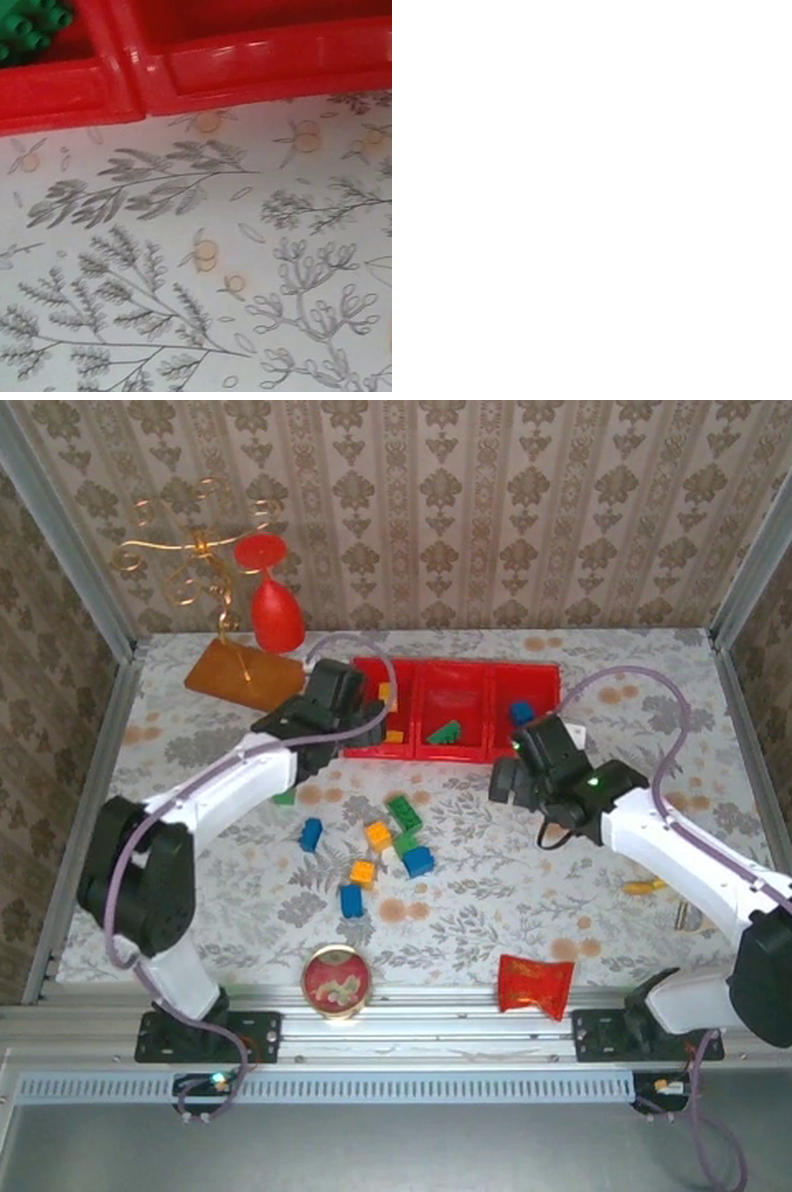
I'm checking: point [251, 344] further than 40 cm from the camera?
=> no
Looking at this photo, is point [33, 33] farther from the camera than point [387, 144]?
=> yes
What is the depth value of point [143, 143]?
=> around 26.4 cm
So how far away from us is point [360, 112] in this picture?
=> around 23.6 cm
camera to point [28, 347] distance pls
=> around 25.9 cm
Let me know whether point [226, 200] is farther from the camera than 59 cm.
=> no
